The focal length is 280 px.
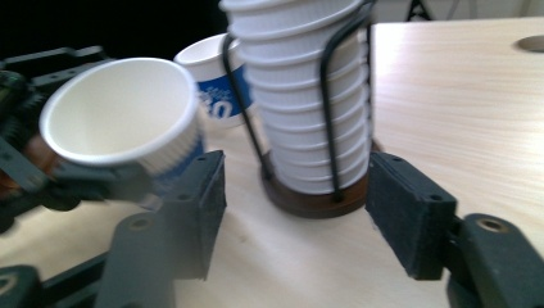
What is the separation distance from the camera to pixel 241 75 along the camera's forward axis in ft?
1.015

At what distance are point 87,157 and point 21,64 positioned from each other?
99mm

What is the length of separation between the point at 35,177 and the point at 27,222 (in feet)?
0.786

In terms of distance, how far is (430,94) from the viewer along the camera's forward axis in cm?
29.4

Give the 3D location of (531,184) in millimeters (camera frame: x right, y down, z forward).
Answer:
(178, 21, 189)

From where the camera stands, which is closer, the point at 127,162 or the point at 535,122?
the point at 127,162

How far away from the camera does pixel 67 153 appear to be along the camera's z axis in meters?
0.131

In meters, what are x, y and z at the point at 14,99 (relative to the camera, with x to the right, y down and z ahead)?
(-0.145, -0.030, 0.156)

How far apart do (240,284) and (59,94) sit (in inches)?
6.20

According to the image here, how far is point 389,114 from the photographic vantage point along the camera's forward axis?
0.935 feet

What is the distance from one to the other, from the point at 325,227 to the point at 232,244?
0.233 feet

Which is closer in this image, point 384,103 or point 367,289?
point 367,289

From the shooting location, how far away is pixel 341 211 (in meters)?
0.204

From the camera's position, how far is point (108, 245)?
0.802 ft

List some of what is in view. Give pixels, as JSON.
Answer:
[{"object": "wire holder", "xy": [329, 109]}]

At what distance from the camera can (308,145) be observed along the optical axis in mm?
183

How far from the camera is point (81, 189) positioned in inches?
5.20

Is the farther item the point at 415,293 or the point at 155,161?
the point at 415,293
